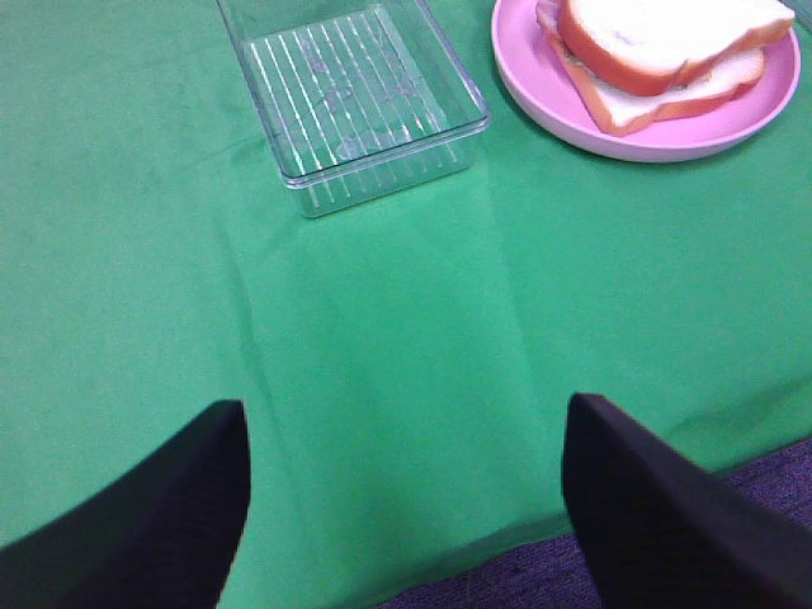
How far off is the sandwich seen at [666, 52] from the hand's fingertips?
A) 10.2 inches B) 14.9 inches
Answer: B
